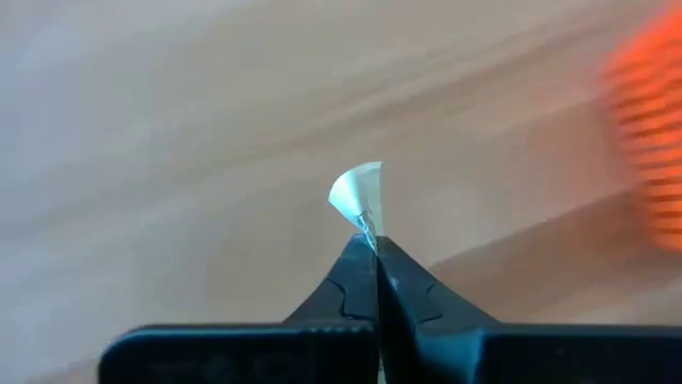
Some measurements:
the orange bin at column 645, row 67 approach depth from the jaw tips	0.053m
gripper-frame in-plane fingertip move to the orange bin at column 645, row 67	right by 0.113m; up by 0.057m
